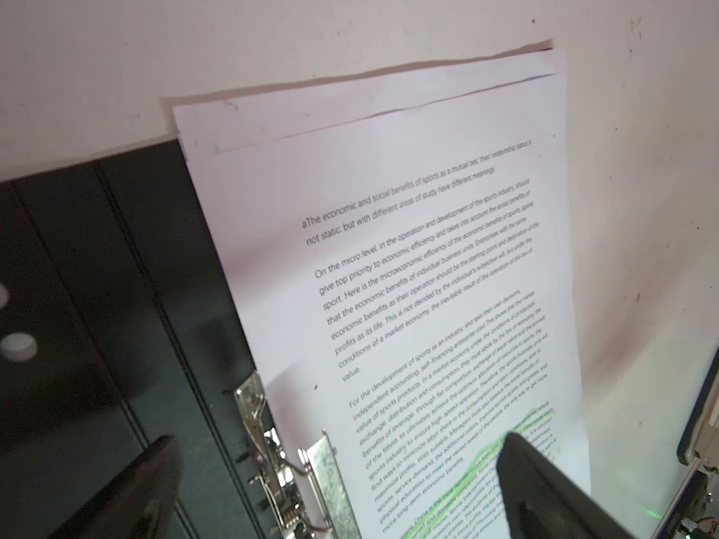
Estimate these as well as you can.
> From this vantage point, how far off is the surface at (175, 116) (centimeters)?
roughly 10.1 cm
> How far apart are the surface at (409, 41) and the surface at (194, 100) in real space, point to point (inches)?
roughly 3.7 in
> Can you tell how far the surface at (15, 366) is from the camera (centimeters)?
roughly 8.7 cm
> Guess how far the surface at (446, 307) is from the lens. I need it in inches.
roughly 7.2 in
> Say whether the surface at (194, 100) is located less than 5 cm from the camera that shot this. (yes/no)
no
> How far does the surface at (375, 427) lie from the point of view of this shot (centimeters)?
roughly 16.4 cm
